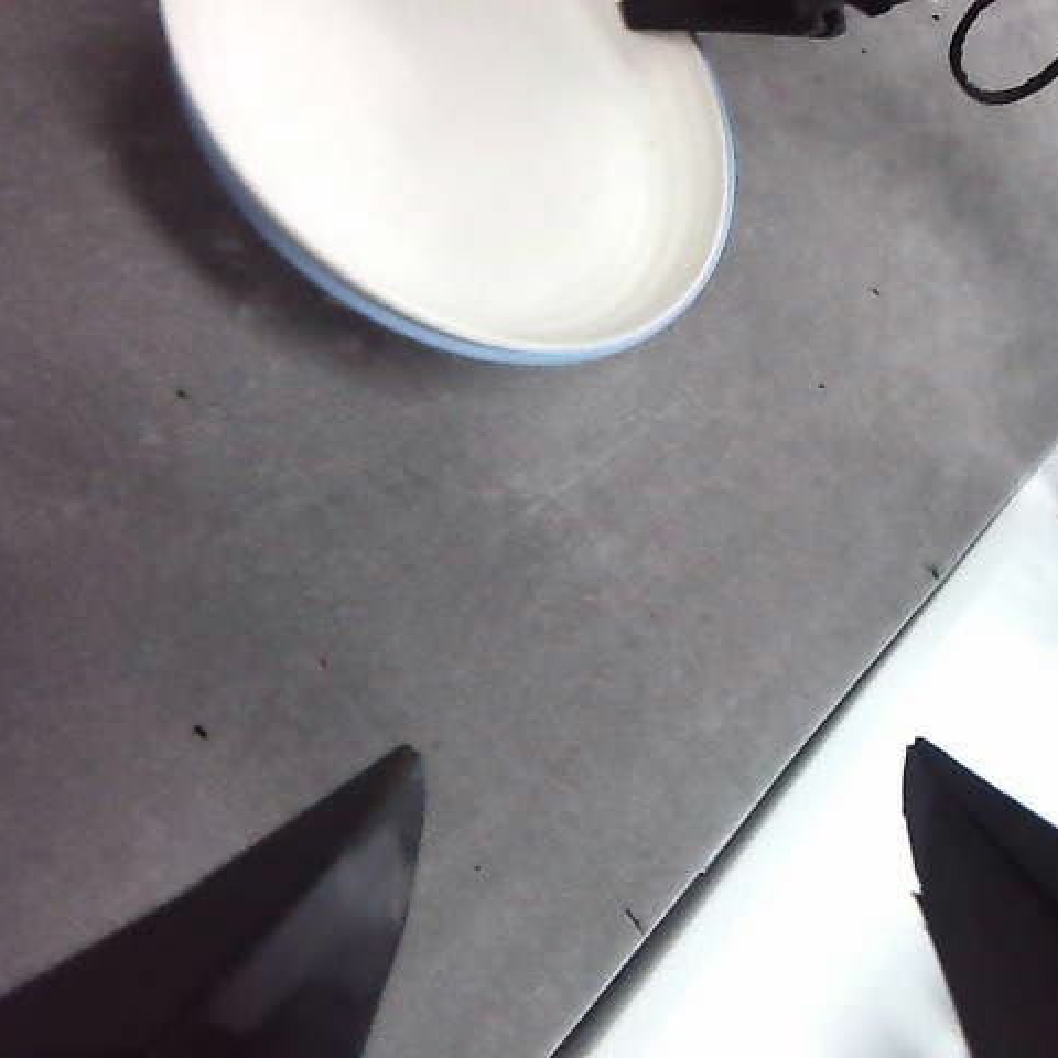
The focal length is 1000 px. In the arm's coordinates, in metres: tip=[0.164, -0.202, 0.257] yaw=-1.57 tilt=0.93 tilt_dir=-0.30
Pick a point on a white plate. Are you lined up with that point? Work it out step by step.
White plate: at (452, 164)
Spot straight below the gripper: (395, 972)
Gap right in the picture: about -0.021 m (measured parallel to the ground, though from here the point appears right of the landing spot)
Gap up in the picture: about 0.320 m
Picture right, in the arm's axes = (cos(yaw), sin(yaw)) = (cos(-1.57), sin(-1.57)) = (0.001, -1.000)
Picture up, in the arm's axes = (-sin(yaw), cos(yaw)) = (1.000, 0.001)
Move = gap right * picture right + gap up * picture up = -0.021 * (0.001, -1.000) + 0.320 * (1.000, 0.001) = (0.320, 0.021) m
New position = tip + move = (0.164, -0.202) + (0.320, 0.021) = (0.484, -0.181) m
Length of the move = sqrt(0.320^2 + 0.021^2) = 0.321 m
Lined up (within 0.02 m)? 0.321 >= 0.02, so no
